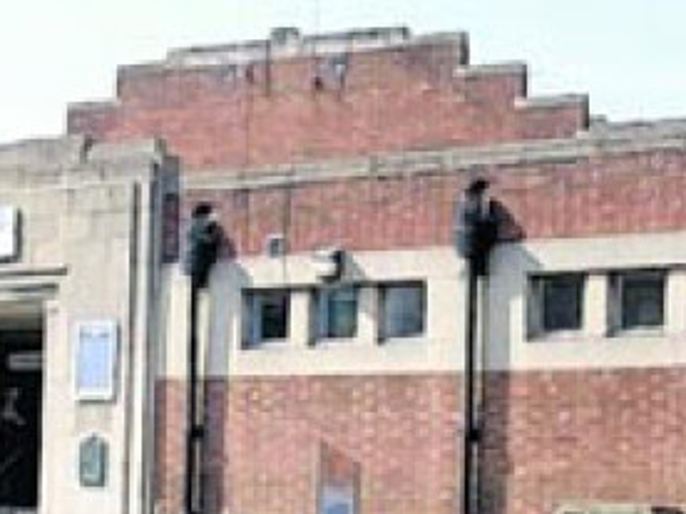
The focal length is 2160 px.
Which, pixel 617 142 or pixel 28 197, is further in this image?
pixel 28 197

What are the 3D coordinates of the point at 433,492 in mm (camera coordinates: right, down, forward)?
(1253, 3255, 29753)

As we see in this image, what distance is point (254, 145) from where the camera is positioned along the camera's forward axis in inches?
1539

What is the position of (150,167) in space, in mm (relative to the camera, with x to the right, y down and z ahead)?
(-2964, -1381, 33205)

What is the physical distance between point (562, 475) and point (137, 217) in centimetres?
849

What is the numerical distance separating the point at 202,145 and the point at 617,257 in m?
12.9

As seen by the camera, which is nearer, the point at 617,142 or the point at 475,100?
the point at 617,142

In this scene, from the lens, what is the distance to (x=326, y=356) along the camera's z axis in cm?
3108

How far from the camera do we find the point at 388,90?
37.5 m

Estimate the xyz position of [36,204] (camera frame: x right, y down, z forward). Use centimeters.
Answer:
(-494, -85, 3460)

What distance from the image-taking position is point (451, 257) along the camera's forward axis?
29904 mm

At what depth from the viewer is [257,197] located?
106ft

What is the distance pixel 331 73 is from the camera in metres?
38.4

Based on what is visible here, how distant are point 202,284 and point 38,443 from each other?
7859mm

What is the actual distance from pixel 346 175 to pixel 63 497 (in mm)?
6903

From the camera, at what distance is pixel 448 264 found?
1178 inches

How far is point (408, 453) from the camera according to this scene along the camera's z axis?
30060 millimetres

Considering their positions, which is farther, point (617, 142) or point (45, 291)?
point (45, 291)

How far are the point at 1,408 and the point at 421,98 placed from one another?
385 inches

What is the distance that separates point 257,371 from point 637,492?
6.47 meters

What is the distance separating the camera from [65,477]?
33.4 metres
